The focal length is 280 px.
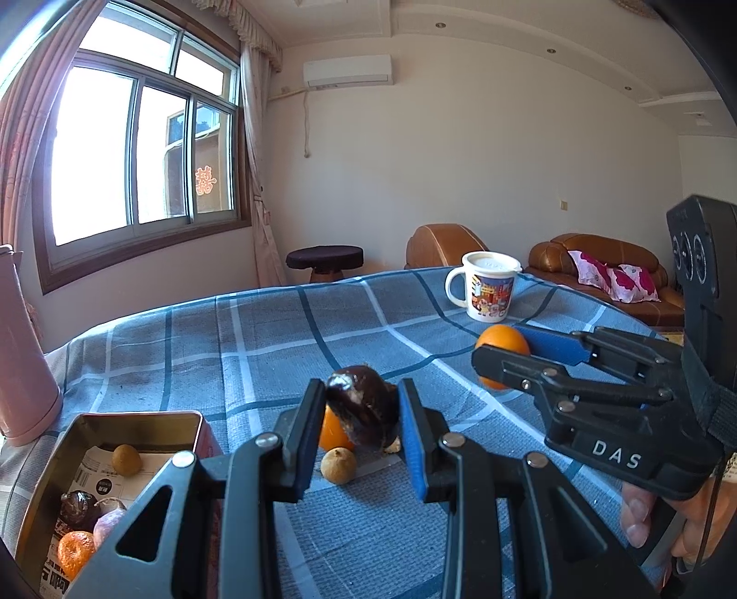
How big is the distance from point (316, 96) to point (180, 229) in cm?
173.0

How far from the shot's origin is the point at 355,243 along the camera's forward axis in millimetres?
2454

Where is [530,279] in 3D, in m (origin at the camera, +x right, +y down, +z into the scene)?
(0.323, -0.067, 0.463)

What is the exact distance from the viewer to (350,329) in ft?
1.289

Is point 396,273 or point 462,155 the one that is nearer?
point 396,273

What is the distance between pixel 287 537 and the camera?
0.129 meters

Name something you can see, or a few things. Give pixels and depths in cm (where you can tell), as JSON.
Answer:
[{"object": "woven checked cloth", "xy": [258, 341], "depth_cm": 34.8}, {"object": "metal tin", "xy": [55, 466]}]

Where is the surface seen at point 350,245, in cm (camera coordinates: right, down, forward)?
(-8.6, -62.4, 246.5)

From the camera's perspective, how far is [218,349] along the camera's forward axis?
1.067ft

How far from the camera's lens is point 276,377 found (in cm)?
29.7

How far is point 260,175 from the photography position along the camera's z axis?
2051 millimetres

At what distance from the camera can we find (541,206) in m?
2.136

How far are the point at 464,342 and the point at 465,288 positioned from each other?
0.115 metres

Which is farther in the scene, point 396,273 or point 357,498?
point 396,273

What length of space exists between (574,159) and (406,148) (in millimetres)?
1776

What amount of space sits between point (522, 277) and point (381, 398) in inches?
19.27

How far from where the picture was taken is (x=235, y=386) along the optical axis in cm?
27.2

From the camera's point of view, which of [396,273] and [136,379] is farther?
[396,273]
